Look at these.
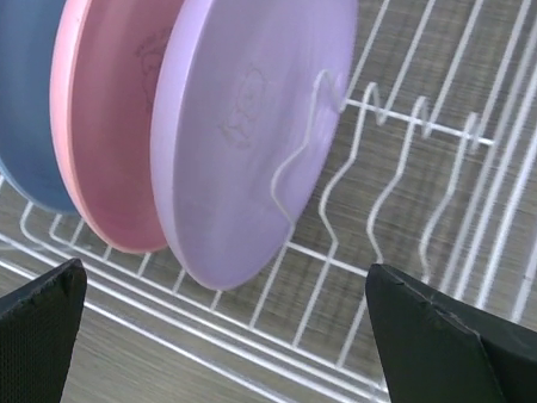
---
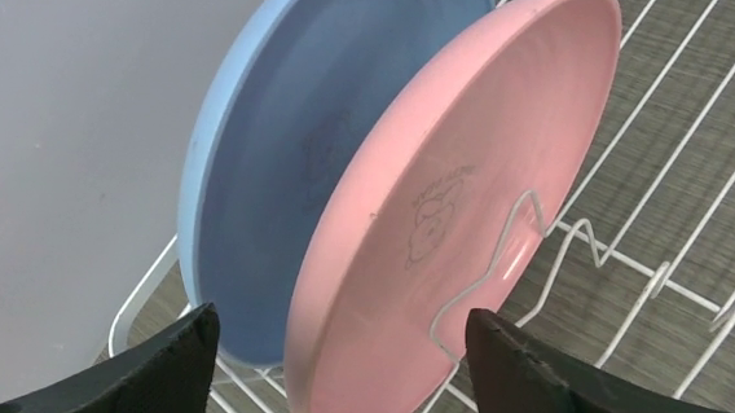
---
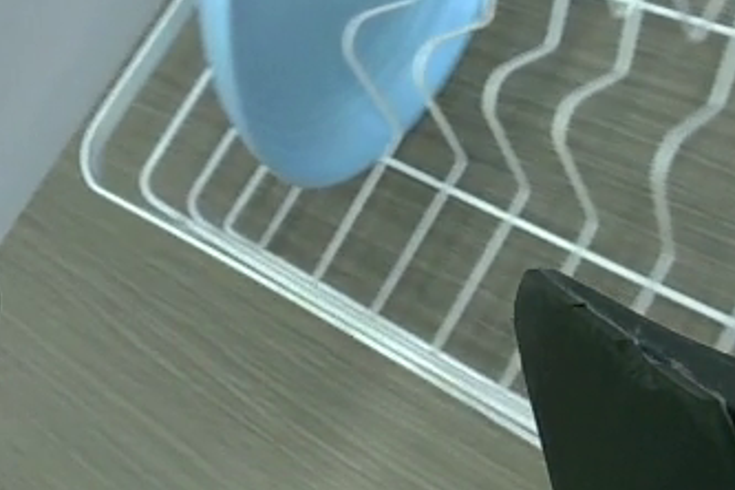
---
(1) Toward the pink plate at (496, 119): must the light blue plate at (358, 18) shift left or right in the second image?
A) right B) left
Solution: A
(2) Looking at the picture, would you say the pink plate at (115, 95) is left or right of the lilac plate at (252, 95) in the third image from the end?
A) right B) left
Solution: B
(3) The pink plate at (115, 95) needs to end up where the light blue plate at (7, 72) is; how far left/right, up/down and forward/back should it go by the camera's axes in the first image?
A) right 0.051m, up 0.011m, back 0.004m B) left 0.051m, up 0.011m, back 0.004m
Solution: B
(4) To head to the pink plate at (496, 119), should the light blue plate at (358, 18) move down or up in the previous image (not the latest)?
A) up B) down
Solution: B
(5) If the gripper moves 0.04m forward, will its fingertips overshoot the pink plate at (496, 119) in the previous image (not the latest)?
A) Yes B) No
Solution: B
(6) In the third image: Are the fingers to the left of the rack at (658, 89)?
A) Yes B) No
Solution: A
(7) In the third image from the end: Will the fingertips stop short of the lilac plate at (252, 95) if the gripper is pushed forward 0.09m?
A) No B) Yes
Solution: B
